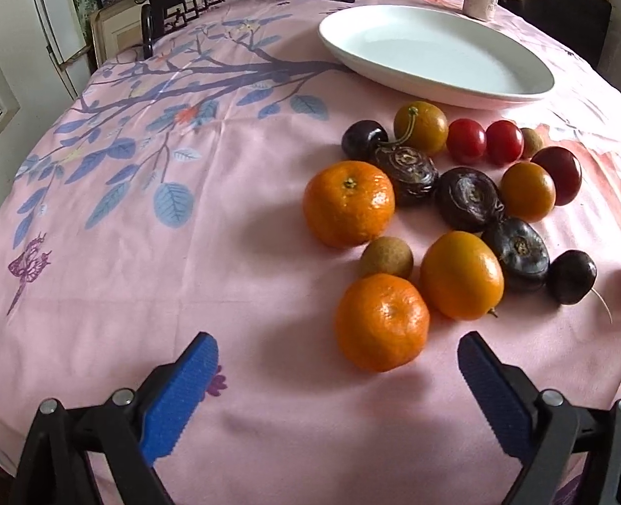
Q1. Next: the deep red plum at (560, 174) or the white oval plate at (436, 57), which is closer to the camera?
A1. deep red plum

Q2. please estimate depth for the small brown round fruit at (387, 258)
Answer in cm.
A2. 12.8

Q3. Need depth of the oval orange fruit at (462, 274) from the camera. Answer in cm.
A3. 11.3

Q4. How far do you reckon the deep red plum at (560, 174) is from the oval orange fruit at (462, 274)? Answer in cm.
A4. 11.2

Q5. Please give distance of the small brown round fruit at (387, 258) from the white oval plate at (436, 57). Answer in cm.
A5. 26.6

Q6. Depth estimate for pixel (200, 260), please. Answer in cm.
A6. 15.8

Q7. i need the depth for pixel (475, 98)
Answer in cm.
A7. 17.8

